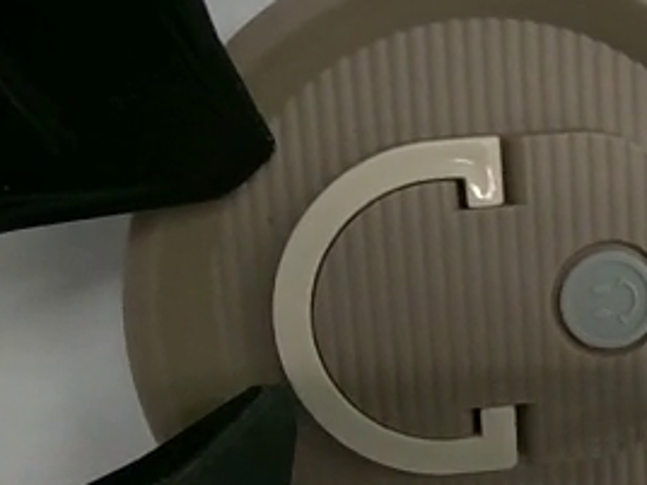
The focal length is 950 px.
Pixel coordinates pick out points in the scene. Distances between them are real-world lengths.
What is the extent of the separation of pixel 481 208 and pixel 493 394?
3.0cm

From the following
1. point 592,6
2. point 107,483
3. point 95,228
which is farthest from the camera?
point 95,228

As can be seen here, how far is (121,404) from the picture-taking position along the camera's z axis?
171mm

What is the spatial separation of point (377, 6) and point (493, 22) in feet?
0.060

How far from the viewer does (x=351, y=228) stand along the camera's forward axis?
14.7 centimetres

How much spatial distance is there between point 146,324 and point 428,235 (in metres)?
0.046

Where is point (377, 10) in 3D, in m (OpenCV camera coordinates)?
(0.008, -0.035, 0.143)

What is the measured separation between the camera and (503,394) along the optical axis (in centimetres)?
15.0

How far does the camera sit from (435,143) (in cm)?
14.5

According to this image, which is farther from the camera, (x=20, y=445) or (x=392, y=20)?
(x=20, y=445)

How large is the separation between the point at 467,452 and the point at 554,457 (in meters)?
0.015

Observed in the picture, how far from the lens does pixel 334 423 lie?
0.152 metres

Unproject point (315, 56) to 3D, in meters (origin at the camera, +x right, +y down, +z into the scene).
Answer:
(-0.001, -0.028, 0.147)

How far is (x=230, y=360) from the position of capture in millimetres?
154

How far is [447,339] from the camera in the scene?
0.489 ft

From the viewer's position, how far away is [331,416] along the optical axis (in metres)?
0.152

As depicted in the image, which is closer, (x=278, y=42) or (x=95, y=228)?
(x=278, y=42)

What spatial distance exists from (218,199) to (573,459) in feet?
0.236

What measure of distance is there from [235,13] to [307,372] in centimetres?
6.0

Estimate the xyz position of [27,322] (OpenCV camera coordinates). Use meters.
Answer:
(-0.049, 0.014, 0.170)

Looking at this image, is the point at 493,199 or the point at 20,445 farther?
the point at 20,445

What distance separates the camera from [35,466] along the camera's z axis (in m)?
0.173

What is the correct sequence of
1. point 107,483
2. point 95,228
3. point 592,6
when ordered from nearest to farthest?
1. point 107,483
2. point 592,6
3. point 95,228
